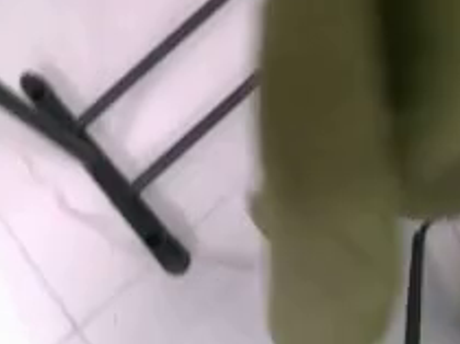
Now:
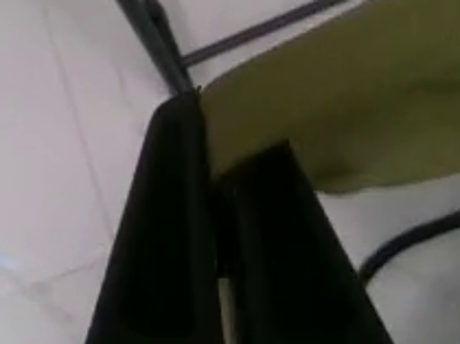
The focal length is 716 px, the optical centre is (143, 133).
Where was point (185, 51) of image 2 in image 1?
[77, 113]
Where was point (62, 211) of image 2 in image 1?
[11, 306]
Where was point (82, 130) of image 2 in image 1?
[5, 221]
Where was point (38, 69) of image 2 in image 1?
out of view
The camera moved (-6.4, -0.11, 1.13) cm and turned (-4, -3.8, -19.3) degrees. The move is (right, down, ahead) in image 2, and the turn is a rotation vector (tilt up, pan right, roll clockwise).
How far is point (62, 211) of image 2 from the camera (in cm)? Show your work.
Same point in image 1: (11, 306)
Lens distortion: small
With the camera's turn undone = (11, 306) rotated by (4, 3.8, 19.3) degrees = (20, 209)
Parallax in x = 20 - 62 = -42 px
Pixels from centre = 20 - 143 = -123 px
Depth = (focal length * move right - pixels from centre * move ahead) / parallax = (716 * (-6.4) - (-123) * 1.13) / (-42) = (-4582.4 - (-138.99)) / (-42) = -4443.41 / (-42) = 105.8 cm
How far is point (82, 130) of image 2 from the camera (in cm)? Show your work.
Same point in image 1: (5, 221)
Lens distortion: small
With the camera's turn undone = (5, 221) rotated by (4, 3.8, 19.3) degrees = (41, 129)
Parallax in x = 41 - 82 = -41 px
Pixels from centre = 41 - 143 = -102 px
Depth = (focal length * move right - pixels from centre * move ahead) / parallax = (716 * (-6.4) - (-102) * 1.13) / (-41) = (-4582.4 - (-115.26)) / (-41) = -4467.14 / (-41) = 109.0 cm
